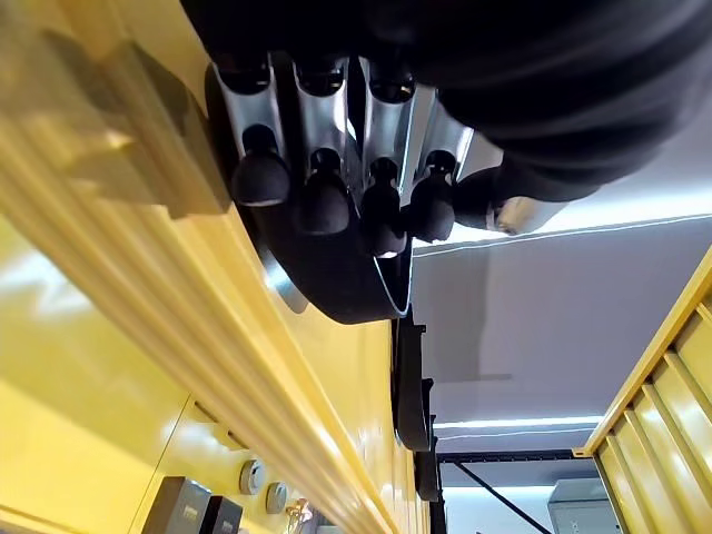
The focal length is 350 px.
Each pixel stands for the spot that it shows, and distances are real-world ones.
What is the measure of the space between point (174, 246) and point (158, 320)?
0.085 feet

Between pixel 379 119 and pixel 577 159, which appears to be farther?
pixel 379 119

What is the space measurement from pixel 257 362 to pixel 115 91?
0.266 ft

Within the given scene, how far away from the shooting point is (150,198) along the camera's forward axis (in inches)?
3.18

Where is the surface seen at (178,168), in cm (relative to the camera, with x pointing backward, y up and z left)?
(-8.5, 2.9, 4.6)

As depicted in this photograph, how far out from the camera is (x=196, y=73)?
0.304 feet

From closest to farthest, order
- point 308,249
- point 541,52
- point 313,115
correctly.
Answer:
point 541,52 < point 313,115 < point 308,249

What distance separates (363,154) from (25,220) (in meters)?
0.08

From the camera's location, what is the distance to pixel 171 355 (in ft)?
0.35

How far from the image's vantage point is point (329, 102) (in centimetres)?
8.1

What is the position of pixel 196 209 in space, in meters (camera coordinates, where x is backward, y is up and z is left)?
(-0.090, 0.020, 0.044)

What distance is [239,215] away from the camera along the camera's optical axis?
10.4cm

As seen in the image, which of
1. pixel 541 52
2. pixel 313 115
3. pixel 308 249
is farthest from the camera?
pixel 308 249

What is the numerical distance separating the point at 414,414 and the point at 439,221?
51.4 centimetres

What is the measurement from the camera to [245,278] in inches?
4.10

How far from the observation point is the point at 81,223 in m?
0.08

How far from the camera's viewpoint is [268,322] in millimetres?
116

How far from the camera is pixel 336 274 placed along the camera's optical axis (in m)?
0.12

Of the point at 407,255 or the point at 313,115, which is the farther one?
the point at 407,255

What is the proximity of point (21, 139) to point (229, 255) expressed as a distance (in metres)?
0.05

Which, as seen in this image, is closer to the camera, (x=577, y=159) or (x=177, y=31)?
(x=577, y=159)

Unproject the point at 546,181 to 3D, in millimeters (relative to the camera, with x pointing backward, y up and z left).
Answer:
(-78, 24, -41)
